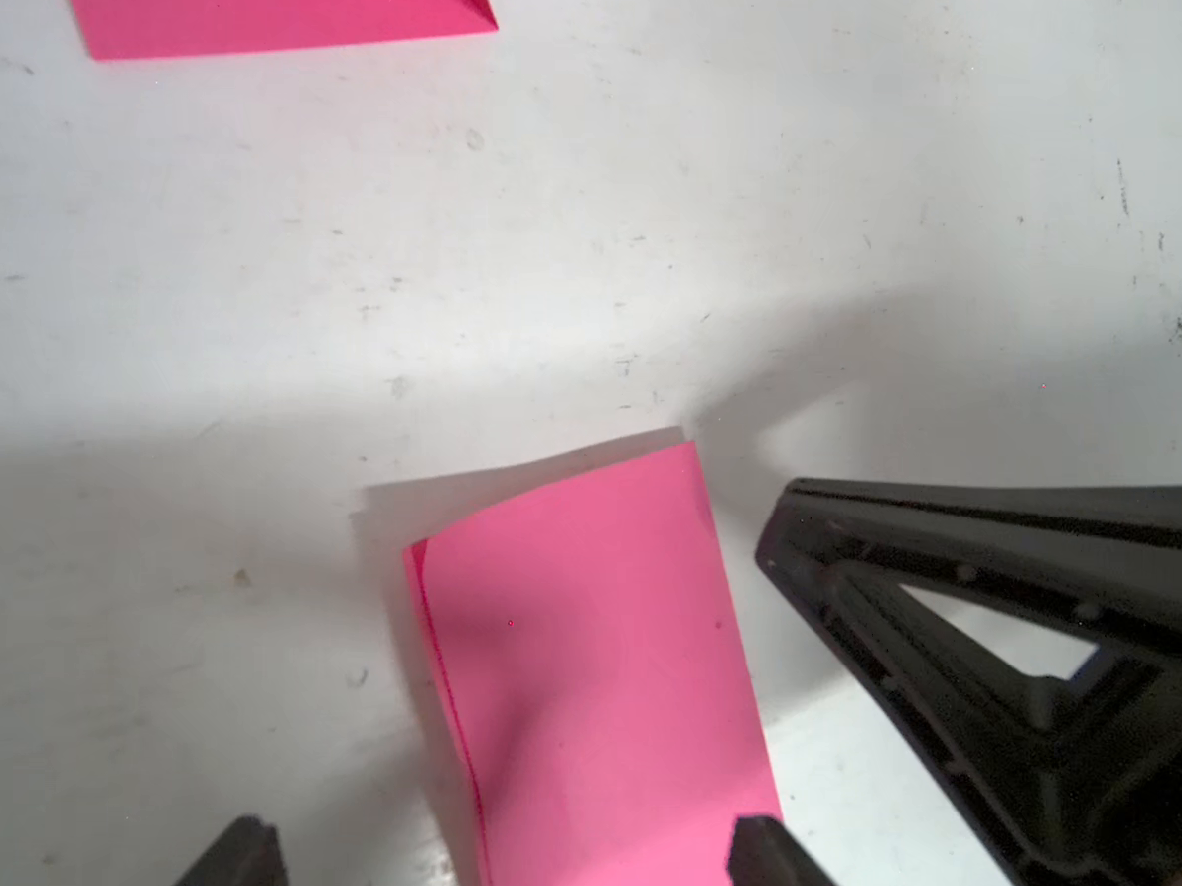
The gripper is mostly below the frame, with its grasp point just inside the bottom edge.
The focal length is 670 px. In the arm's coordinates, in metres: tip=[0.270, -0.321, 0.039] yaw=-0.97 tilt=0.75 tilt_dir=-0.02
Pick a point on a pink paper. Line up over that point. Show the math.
Pink paper: pixel (570, 593)
Where the gripper would land: (434, 784)
Error right in the image ≈ 0.028 m
Error up in the image ≈ 0.032 m
Image right, in the arm's axes = (cos(yaw), sin(yaw)) = (cos(-0.97), sin(-0.97)) = (0.565, -0.825)
Image up, in the arm's axes = (-sin(yaw), cos(yaw)) = (0.825, 0.565)
Move = error right × image right + error up × image up = 0.028 × (0.565, -0.825) + 0.032 × (0.825, 0.565) = (0.042, -0.005) m
New position = tip + move = (0.270, -0.321) + (0.042, -0.005) = (0.312, -0.326) m
Distance to move = √(0.042² + (-0.005)²) = 0.042 m
Lined up before the move (within 0.02 m)? 0.042 ≥ 0.02, so no
